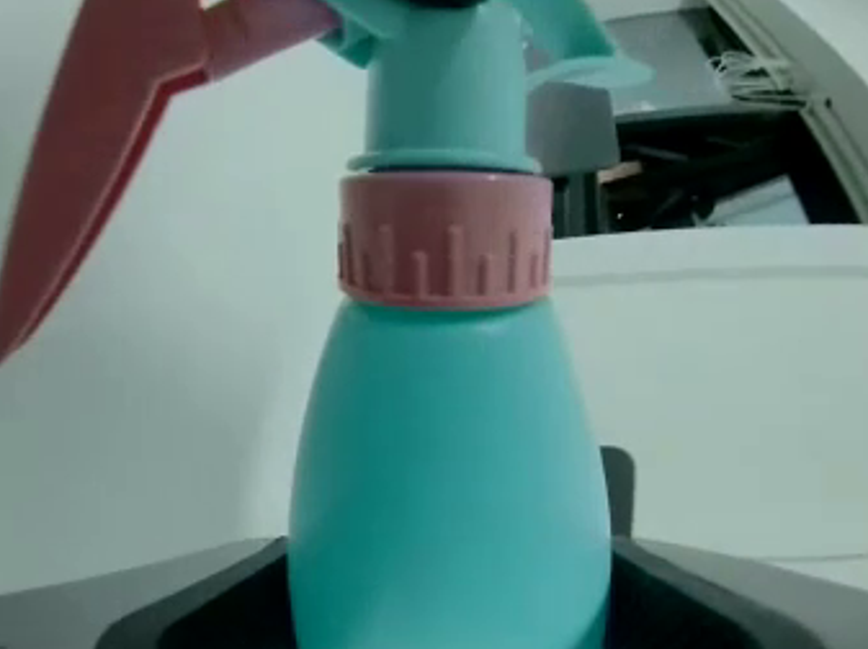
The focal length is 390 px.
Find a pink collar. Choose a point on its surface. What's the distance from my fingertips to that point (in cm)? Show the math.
Where the fingertips would meet: pixel (426, 520), depth: about 10.7 cm
Pink collar: pixel (444, 238), depth: about 6.0 cm
Ahead = object depth - fingertip depth = 6.0 - 10.7 = -4.7 cm
Right of the fingertips: about 0.6 cm
Down from the fingertips: about -6.9 cm
Distance = sqrt(ahead^2 + right^2 + down^2) = sqrt((-4.7)^2 + 0.6^2 + (-6.9)^2) = 8.4 cm
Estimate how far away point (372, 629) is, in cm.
6.7
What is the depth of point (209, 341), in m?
0.232
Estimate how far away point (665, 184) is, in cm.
127.0
